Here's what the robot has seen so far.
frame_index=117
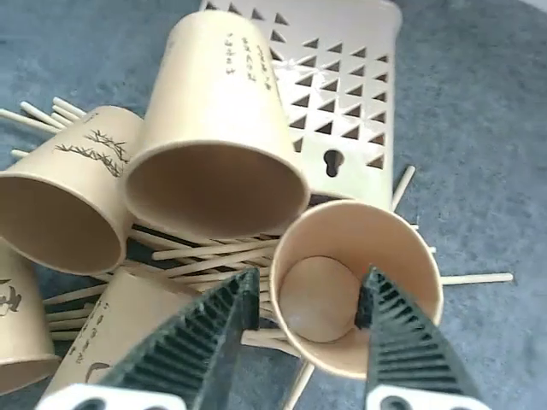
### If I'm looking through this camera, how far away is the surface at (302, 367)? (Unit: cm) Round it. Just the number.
24

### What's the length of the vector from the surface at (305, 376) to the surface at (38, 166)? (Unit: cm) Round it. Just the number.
18

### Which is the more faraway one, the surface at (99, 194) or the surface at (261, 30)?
surface at (261, 30)

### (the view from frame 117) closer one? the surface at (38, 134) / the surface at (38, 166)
surface at (38, 166)

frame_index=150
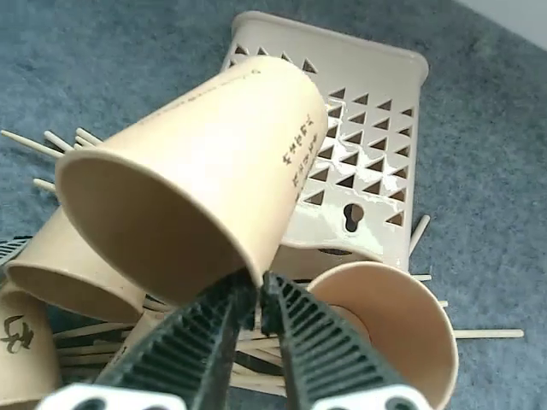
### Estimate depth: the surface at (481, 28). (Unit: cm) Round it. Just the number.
37

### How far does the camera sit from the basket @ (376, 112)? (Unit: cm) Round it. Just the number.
25

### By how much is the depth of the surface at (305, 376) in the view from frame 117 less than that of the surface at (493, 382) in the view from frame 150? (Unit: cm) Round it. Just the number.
4

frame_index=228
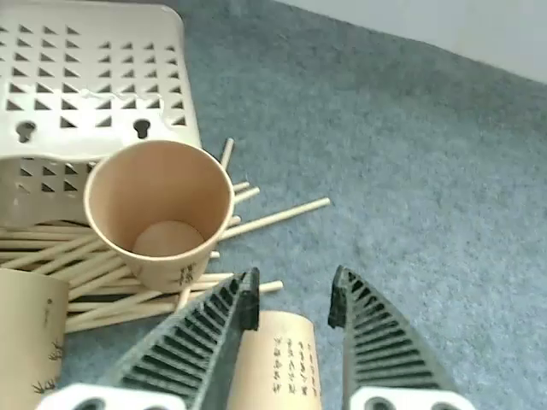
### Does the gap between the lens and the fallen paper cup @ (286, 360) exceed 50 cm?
Nope.

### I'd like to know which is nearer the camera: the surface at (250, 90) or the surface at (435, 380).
surface at (435, 380)

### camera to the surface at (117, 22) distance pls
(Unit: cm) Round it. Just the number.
30

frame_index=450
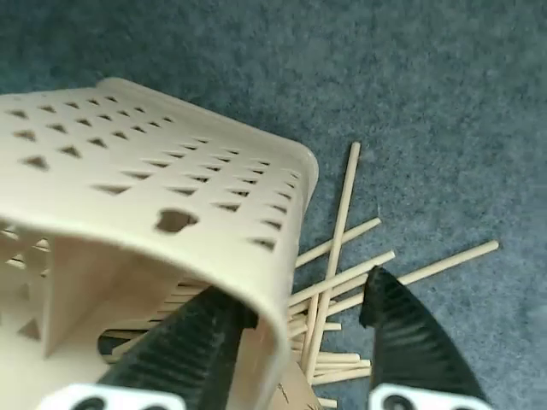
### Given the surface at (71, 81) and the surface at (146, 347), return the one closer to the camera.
surface at (146, 347)

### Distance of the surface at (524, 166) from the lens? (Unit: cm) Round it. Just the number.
25

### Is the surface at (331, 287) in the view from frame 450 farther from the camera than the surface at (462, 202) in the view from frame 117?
Nope.

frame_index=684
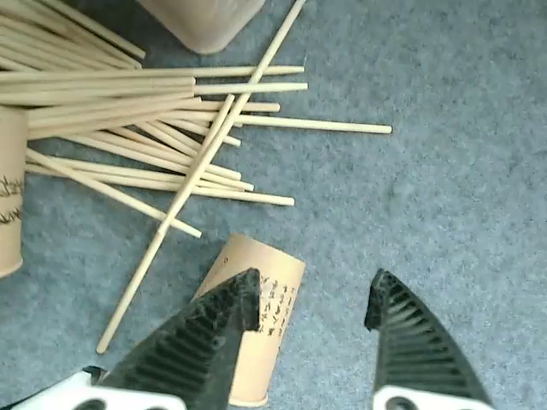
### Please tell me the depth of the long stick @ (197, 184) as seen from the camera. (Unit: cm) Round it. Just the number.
26

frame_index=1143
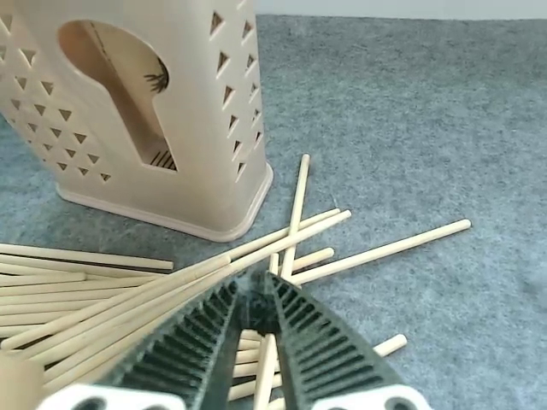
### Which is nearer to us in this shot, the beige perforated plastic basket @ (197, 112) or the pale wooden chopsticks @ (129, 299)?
beige perforated plastic basket

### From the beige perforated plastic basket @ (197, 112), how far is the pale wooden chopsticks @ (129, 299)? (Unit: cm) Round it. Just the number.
10

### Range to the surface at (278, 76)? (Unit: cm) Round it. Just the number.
34

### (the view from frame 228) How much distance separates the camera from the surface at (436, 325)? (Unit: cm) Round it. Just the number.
32

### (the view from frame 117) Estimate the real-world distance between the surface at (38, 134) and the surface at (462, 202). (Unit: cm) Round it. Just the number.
33

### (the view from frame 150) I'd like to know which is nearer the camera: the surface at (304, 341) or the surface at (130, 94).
surface at (304, 341)

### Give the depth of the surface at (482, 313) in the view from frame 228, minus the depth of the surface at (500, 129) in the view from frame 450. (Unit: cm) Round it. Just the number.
9

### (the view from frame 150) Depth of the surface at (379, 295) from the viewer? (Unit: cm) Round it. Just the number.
20

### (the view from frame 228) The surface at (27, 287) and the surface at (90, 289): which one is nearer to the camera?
surface at (27, 287)

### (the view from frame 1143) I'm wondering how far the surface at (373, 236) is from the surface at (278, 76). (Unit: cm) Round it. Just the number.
18

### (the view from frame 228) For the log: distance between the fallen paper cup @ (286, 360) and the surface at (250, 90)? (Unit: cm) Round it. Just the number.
27

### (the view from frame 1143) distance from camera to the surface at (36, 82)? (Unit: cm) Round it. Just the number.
18

